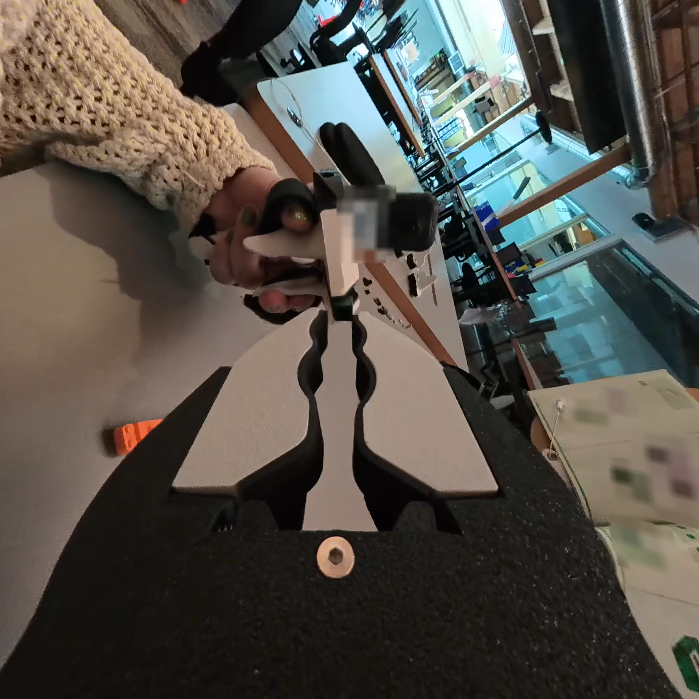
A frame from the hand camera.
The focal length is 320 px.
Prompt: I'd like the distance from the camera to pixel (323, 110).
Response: 68.4 cm

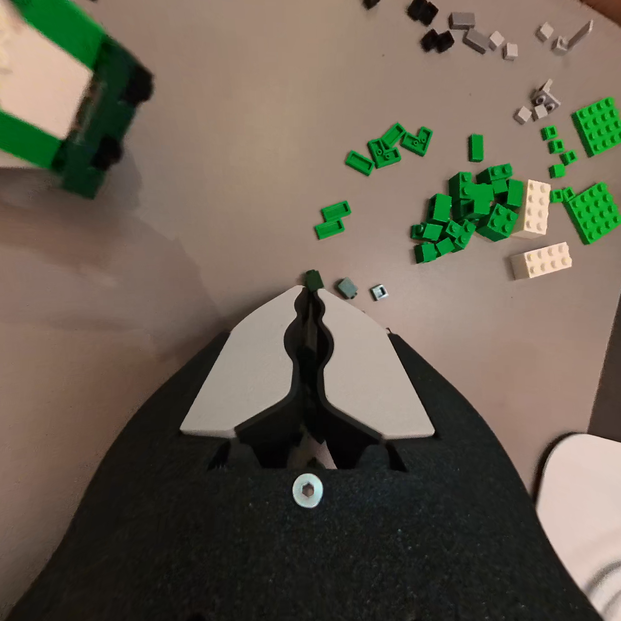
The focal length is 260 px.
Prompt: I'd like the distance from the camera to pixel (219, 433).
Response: 6.3 cm

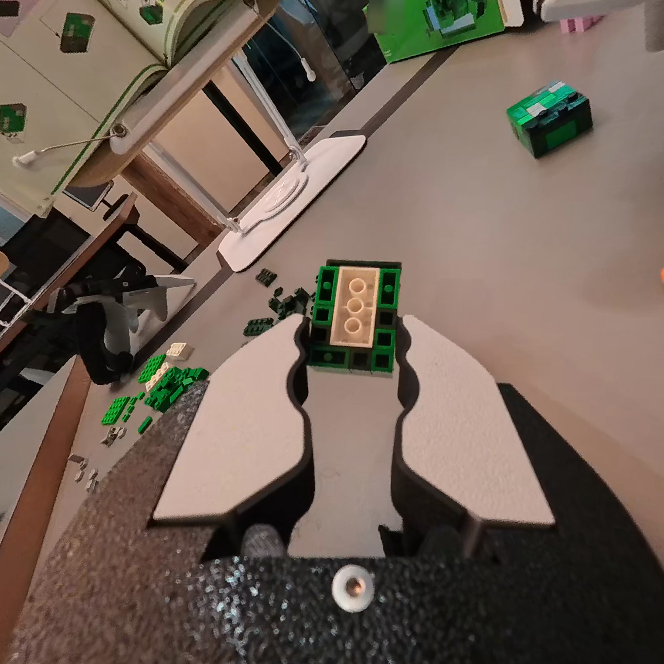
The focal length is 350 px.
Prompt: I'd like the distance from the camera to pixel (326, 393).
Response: 21.0 cm

